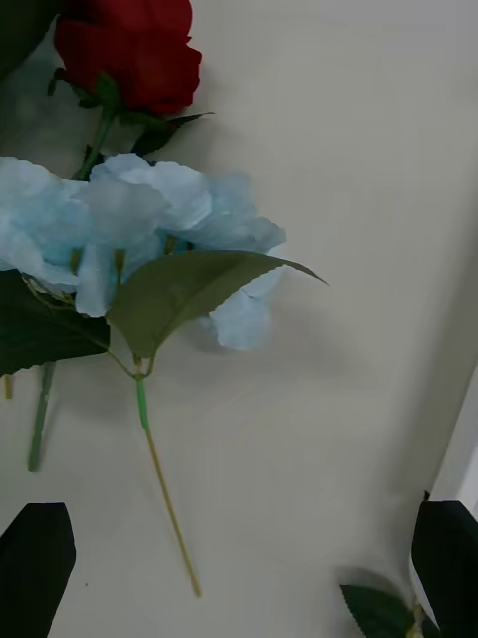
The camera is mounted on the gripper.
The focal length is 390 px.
Measure how far point (128, 270) and point (80, 401) are from each other. [millimeters] -> 142 millimeters
please estimate depth for point (68, 211)
[millimeters] -> 151 millimeters
Would you say point (316, 127) lies more than 590 millimeters from where the camera is? Return a boolean. -> false
Report the depth value at point (133, 216). [millimeters] -> 151 millimeters
